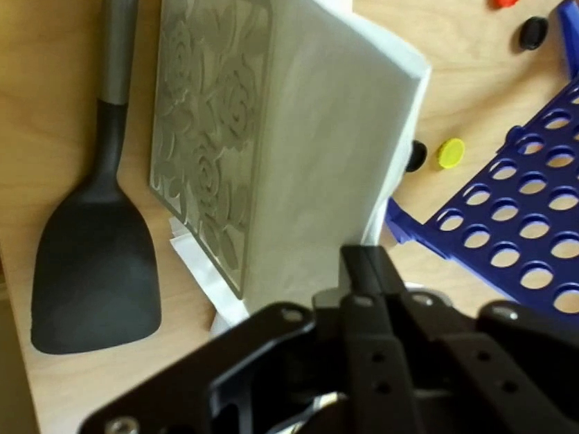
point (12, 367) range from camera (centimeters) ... 94.2
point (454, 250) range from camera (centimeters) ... 46.4
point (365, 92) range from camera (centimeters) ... 16.6
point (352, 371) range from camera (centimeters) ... 9.4
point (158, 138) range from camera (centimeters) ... 36.1
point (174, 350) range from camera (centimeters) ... 48.6
